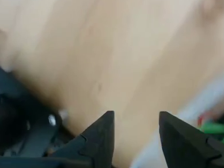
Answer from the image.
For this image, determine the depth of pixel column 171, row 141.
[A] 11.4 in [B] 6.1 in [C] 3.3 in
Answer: [C]
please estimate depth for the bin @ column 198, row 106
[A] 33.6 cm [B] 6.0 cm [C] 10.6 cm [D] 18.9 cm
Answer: [D]
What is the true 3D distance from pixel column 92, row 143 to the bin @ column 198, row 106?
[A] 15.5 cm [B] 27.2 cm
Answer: [A]
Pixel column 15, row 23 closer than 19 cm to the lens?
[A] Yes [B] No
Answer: [B]
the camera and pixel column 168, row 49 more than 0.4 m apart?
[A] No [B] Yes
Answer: [A]
